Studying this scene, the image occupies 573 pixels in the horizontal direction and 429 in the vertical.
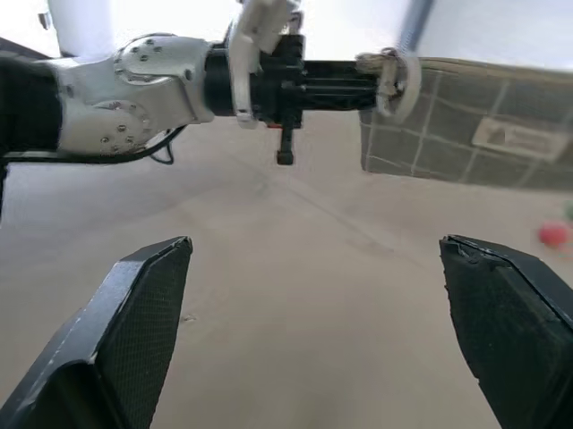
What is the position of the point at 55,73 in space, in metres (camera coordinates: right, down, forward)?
(-0.155, -0.095, 0.240)

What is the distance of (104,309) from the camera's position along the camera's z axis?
6.3 centimetres

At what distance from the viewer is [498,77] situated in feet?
0.72

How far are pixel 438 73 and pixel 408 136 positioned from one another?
0.05 metres

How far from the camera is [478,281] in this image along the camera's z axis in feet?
0.26

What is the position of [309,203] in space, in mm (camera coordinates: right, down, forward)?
(34, -10, 433)

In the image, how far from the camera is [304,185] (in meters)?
0.46

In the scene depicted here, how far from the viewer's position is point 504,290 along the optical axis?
7.0 cm

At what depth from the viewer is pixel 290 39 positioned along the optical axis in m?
0.25

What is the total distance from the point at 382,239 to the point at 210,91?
0.807 feet

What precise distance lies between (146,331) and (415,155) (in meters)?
0.25

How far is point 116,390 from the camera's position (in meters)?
0.06

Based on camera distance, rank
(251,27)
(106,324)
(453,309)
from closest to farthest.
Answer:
1. (106,324)
2. (453,309)
3. (251,27)

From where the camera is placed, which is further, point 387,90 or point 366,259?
point 366,259

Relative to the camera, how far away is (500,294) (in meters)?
0.07

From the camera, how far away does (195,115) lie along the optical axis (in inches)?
11.07

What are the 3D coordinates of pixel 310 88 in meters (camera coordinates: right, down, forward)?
(0.020, -0.087, 0.251)

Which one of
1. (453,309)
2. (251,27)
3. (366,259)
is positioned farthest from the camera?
(366,259)

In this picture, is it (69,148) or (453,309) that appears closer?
(453,309)

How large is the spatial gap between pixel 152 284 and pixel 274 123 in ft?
0.73

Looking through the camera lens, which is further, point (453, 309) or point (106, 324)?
point (453, 309)

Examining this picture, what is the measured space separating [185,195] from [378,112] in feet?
0.78

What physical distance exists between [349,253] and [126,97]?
0.25m
